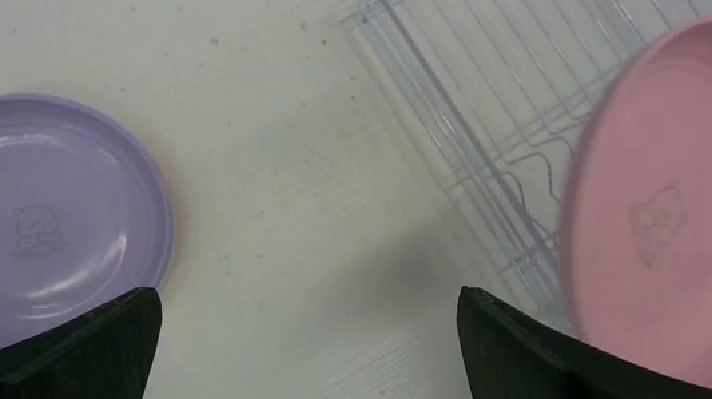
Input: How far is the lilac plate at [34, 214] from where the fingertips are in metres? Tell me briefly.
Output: 0.355 m, roughly.
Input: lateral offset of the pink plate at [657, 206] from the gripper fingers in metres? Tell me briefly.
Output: Looks like 0.184 m right.
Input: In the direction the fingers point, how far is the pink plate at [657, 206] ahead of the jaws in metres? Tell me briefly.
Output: Around 0.108 m forward.
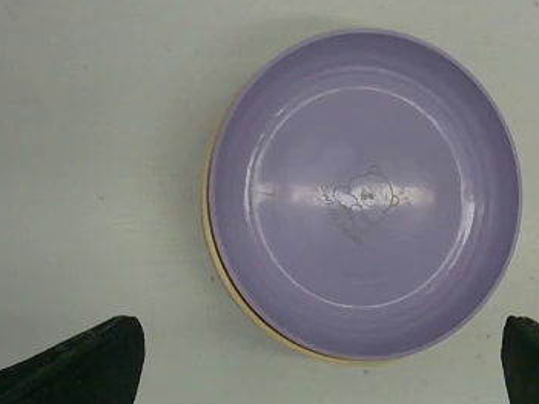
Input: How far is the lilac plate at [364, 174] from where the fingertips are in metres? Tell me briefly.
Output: 0.248 m, roughly.
